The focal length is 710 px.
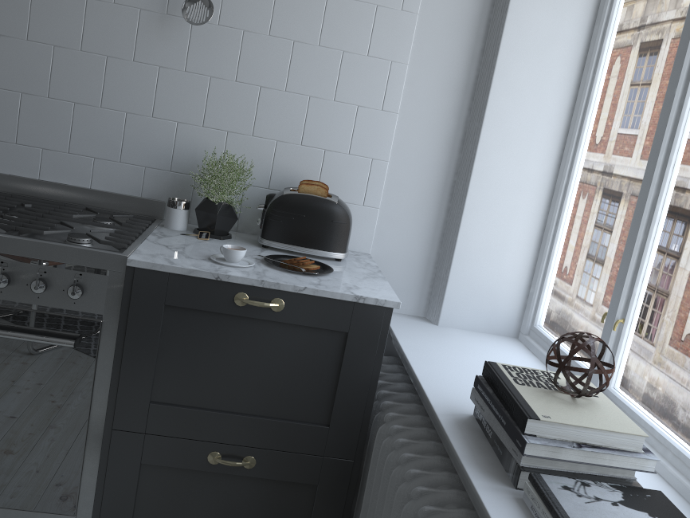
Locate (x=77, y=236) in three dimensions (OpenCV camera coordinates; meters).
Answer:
(-0.73, -0.06, 1.94)

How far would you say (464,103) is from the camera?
243 cm

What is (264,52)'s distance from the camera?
7.64ft

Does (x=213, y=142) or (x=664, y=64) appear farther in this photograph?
(x=213, y=142)

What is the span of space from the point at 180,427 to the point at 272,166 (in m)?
0.93

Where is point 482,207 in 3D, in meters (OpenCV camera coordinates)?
(0.47, -0.18, 2.43)

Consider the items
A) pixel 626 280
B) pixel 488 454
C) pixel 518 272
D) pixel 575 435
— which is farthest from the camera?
pixel 518 272

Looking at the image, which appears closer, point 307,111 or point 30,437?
point 30,437

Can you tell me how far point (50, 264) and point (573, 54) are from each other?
5.75 feet

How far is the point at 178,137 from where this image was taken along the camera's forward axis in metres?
2.36

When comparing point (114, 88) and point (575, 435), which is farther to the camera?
point (114, 88)

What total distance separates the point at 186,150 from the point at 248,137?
210 mm

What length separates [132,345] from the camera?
186cm

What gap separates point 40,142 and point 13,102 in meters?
0.15

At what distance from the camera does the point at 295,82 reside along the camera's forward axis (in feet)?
7.74

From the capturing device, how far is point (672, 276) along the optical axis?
1.75 metres

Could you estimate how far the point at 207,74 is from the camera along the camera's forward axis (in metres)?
2.33

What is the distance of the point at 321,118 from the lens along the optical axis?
2392mm

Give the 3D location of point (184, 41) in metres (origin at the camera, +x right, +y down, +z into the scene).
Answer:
(-0.52, -0.71, 2.30)

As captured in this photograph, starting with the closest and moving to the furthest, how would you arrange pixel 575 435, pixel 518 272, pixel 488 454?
pixel 575 435 → pixel 488 454 → pixel 518 272

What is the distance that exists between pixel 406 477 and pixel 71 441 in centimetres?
92

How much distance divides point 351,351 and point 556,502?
77 cm

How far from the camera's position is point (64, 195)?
235cm
